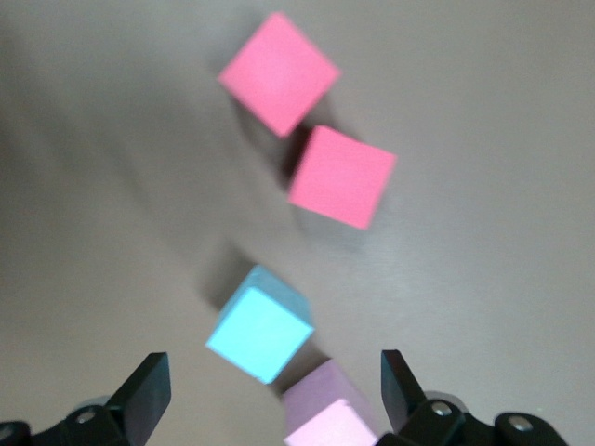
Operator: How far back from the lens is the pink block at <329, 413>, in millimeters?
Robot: about 292 millimeters
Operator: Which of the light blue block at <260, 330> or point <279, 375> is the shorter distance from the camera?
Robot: the light blue block at <260, 330>
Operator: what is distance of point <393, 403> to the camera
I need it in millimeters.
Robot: about 129 millimeters
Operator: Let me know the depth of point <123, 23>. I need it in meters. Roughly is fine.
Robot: about 0.29 meters
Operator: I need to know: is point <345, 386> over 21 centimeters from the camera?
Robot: yes
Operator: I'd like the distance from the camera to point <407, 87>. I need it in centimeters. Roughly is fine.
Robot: about 31 centimeters
